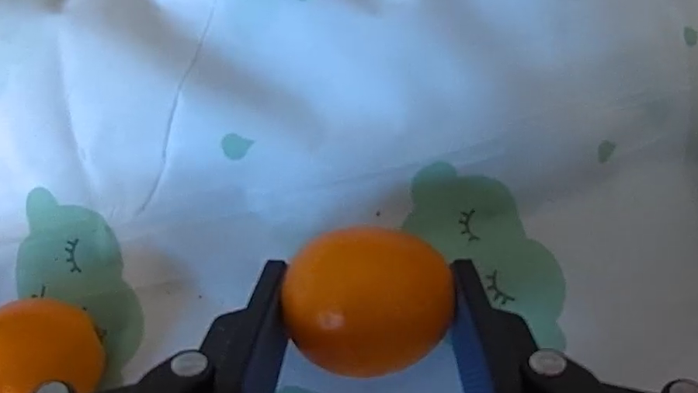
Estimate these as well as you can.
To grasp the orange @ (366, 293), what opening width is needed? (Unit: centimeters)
3.8 cm
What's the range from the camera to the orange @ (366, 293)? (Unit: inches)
3.7 in
